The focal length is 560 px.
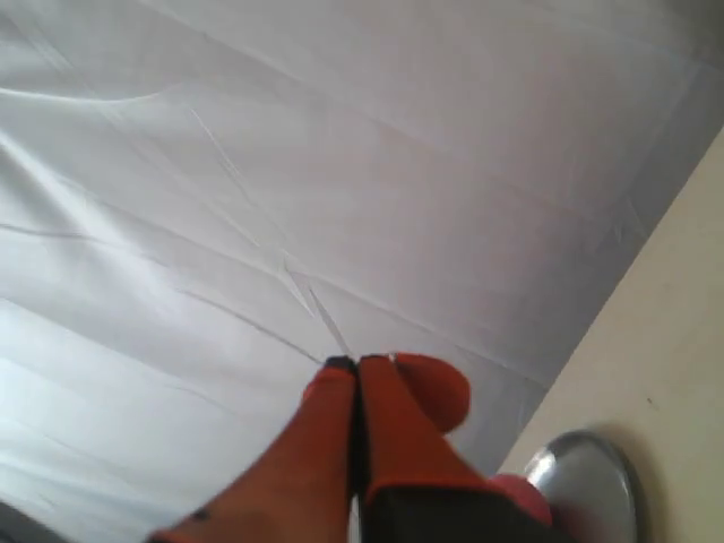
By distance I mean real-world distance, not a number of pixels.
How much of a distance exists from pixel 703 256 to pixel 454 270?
1.122ft

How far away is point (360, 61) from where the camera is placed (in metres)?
0.732

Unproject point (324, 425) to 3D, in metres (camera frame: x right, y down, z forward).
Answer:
(-0.006, 0.028, 0.086)

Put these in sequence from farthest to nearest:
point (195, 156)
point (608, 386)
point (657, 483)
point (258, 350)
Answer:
point (258, 350) > point (195, 156) > point (608, 386) > point (657, 483)

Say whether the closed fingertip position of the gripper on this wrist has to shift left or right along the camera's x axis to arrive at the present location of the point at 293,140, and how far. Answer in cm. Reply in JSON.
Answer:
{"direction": "left", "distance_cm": 9.3}

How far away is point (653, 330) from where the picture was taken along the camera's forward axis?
1.768 feet

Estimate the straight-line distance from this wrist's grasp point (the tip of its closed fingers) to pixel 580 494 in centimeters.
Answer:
49.1

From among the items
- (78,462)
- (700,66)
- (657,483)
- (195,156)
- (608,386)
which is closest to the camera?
(657,483)

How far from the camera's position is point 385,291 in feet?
2.739

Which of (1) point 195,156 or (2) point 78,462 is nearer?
(1) point 195,156

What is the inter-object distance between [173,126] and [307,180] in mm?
205

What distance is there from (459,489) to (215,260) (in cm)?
82.1

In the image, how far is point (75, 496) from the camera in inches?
41.36

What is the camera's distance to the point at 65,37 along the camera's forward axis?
78.2cm

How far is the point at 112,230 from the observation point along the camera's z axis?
866mm

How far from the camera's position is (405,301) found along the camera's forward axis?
0.835 metres

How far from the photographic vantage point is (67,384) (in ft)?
3.187

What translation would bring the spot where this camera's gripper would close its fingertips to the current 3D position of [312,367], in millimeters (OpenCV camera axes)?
(-76, 160, 776)

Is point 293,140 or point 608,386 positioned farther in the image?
point 293,140

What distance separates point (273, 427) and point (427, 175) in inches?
19.68

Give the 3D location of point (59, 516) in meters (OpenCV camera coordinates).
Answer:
(-0.574, 0.512, 1.072)

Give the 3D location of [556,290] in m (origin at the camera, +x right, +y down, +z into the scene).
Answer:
(0.278, 0.060, 0.796)

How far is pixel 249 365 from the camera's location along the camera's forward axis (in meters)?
0.911

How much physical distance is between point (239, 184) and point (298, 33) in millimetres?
226

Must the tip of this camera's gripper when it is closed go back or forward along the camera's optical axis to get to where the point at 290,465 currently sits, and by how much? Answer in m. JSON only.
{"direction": "back", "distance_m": 0.045}

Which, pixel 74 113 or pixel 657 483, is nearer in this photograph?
pixel 657 483

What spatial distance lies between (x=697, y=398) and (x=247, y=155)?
608 millimetres
